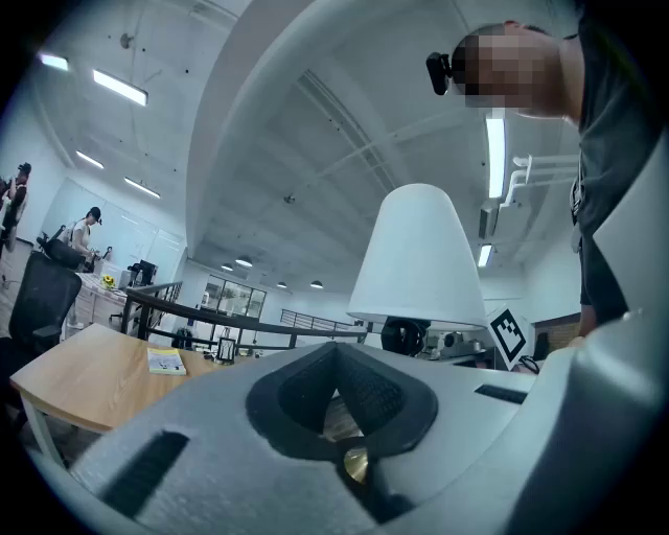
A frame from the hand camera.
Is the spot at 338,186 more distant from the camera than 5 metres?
no
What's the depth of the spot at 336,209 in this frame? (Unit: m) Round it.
3.6 metres
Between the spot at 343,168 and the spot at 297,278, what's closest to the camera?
the spot at 343,168
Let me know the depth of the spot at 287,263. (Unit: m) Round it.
6.6 metres
